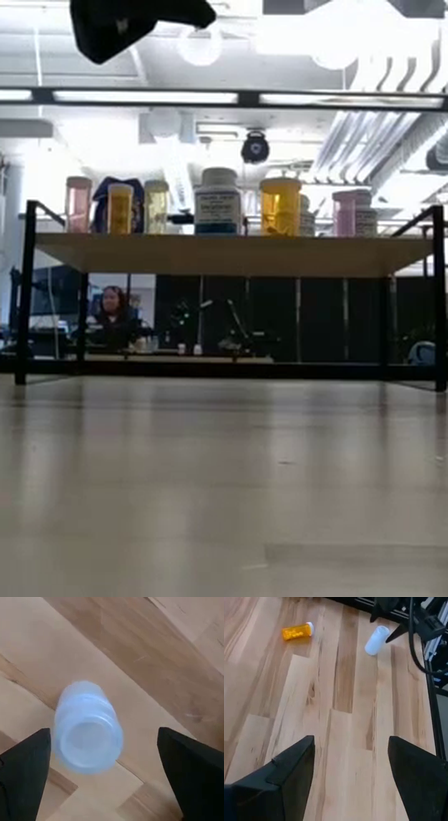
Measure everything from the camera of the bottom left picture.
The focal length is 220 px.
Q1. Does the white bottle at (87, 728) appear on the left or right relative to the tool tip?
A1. Easy: left.

